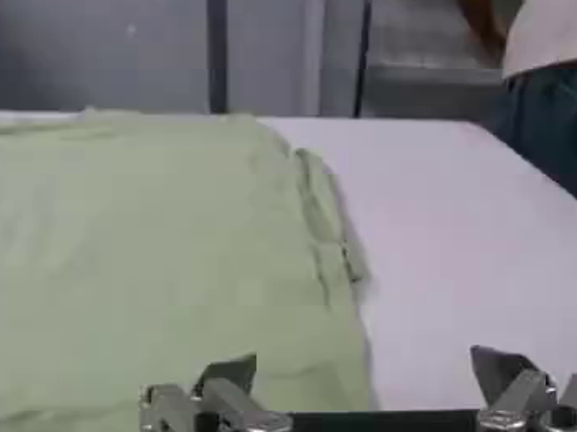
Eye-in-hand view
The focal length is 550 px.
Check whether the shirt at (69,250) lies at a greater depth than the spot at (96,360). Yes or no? yes
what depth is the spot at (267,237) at approximately 0.428 m
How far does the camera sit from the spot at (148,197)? approximately 0.478 m
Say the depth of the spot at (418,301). approximately 0.363 m
